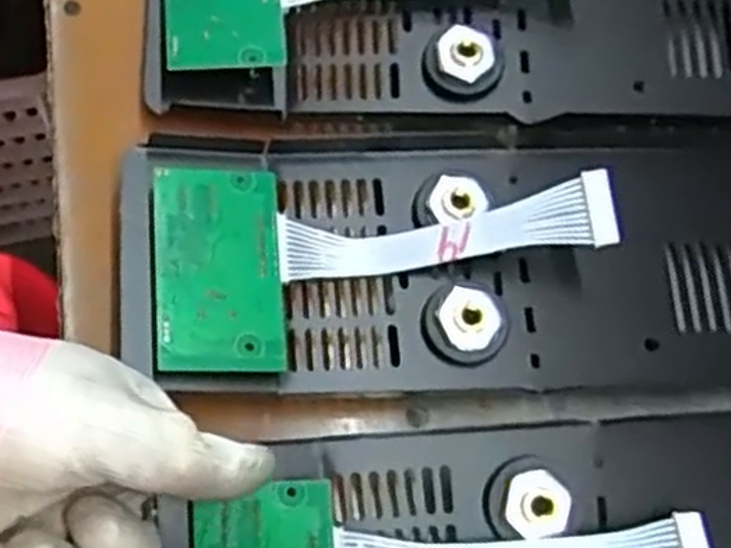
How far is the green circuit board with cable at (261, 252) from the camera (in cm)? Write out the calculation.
Opposite edges: (152, 238), (620, 241)
Actual size: about 16.3 cm
Size in pixels = sqrt((620 - 152)^2 + (241 - 238)^2) = 468 px
Focal length: about 950 px
Depth = focal length * actual size / size in pixels = 950 * 16.3 / 468 = 33.1 cm
